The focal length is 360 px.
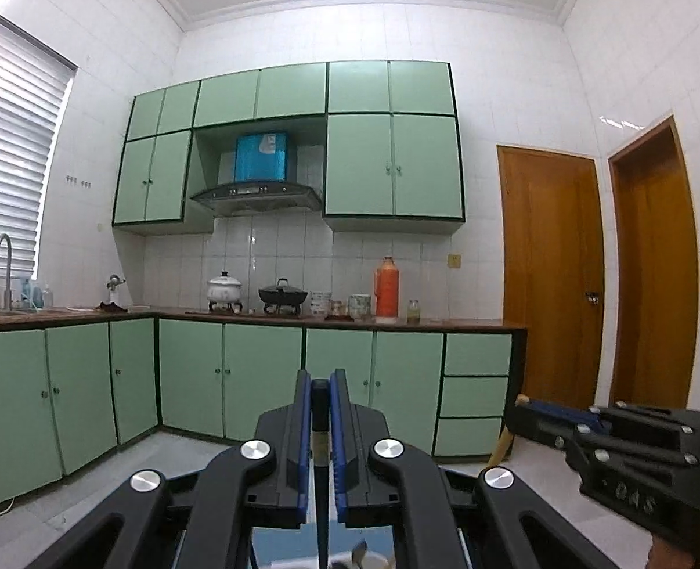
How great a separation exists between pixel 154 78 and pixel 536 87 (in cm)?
318.1

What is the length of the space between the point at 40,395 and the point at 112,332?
1.906 ft

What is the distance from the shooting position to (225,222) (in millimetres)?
2460

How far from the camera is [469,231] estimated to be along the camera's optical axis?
2.29 m

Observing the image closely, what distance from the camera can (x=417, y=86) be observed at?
1.90m

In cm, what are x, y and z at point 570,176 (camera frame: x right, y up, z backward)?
(168.1, 81.1, -223.3)

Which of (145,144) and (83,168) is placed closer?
(83,168)

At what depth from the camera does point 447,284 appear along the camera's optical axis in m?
2.29

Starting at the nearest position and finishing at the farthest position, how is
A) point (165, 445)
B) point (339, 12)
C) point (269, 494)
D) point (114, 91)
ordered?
point (269, 494)
point (165, 445)
point (114, 91)
point (339, 12)

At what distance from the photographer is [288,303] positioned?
6.883 ft

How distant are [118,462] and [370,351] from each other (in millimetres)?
1478

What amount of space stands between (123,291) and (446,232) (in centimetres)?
229.0

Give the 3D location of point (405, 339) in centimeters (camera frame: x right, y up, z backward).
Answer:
(28.2, -27.9, -177.7)

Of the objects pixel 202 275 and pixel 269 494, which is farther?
pixel 202 275

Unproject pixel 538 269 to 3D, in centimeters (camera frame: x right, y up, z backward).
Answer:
(132.5, 10.5, -224.3)

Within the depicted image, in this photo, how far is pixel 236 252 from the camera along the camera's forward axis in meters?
2.44

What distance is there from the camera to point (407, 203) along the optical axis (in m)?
1.89

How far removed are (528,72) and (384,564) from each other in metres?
3.19

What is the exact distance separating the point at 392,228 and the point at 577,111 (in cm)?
194.9

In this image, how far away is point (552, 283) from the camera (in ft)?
7.32

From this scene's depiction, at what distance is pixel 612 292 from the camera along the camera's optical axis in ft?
6.99

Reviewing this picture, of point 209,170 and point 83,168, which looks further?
point 209,170

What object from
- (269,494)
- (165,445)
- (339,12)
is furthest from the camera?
(339,12)
